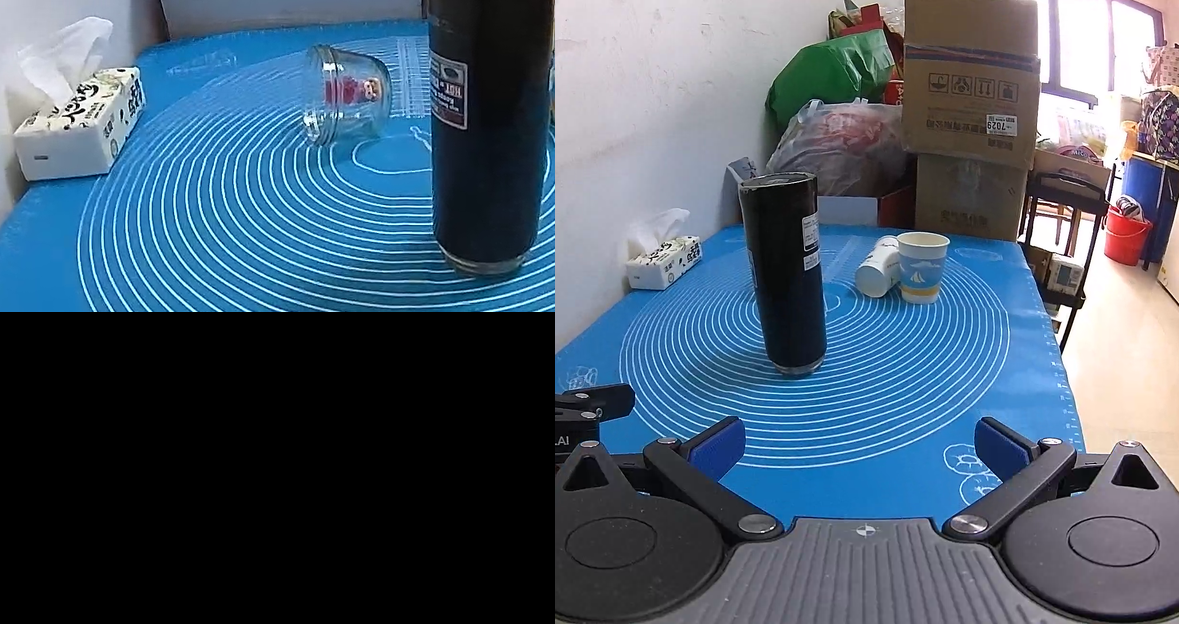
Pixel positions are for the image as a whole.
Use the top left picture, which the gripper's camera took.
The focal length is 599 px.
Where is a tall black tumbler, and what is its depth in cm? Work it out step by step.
Position in the image: (489, 103)
Opposite edges: (430, 100), (550, 100)
Apparent size = 550 − 430 = 120 px
True size ≈ 6.3 cm
Distance = focal length × true size / apparent size = 599 × 6.3 / 120 = 31.4 cm
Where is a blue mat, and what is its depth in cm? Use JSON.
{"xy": [264, 262], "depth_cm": 38.8}
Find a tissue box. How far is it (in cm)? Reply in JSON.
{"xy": [82, 123], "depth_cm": 47.2}
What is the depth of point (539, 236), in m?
0.386
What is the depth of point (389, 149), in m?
0.491
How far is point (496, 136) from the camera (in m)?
0.299
